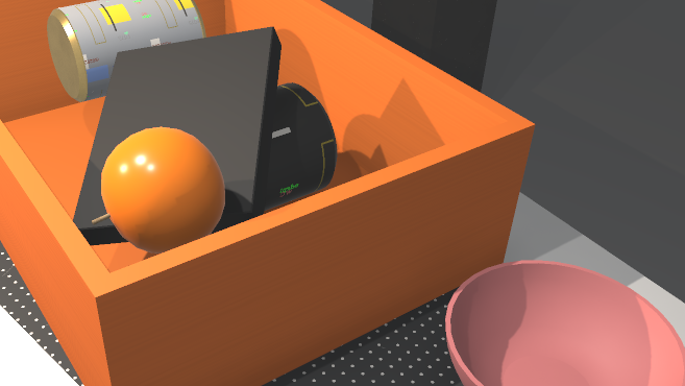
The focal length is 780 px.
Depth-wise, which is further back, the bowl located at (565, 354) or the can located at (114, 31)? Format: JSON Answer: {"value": "can"}
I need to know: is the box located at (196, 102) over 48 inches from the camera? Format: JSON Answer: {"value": false}
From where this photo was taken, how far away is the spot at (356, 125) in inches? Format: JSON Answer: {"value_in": 26.0}
